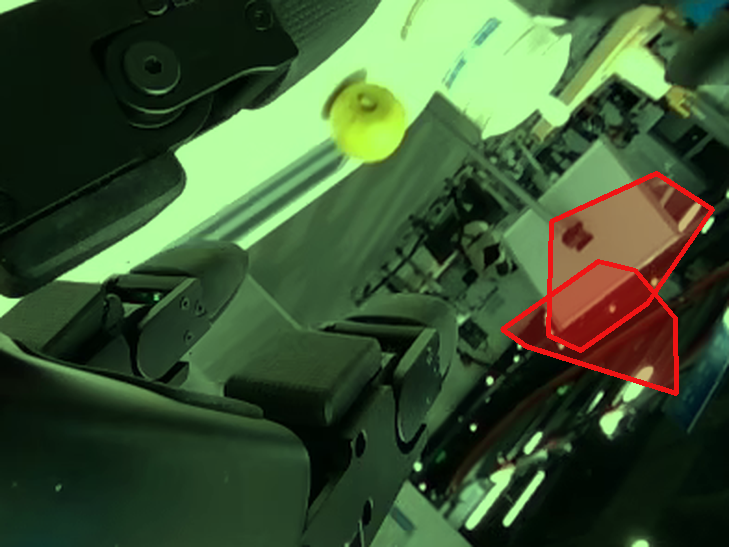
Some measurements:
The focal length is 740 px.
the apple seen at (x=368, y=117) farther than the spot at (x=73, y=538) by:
0.45 metres.
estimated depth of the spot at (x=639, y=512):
4.13 metres.
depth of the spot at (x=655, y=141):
5.66 metres.
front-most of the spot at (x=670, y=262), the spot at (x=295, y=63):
The spot at (x=295, y=63).
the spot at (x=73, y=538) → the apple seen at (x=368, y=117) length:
0.47 metres.
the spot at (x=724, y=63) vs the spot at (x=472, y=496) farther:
The spot at (x=472, y=496).
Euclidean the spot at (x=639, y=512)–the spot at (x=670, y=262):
2.15 metres.
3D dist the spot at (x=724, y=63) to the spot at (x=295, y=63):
0.23 metres.
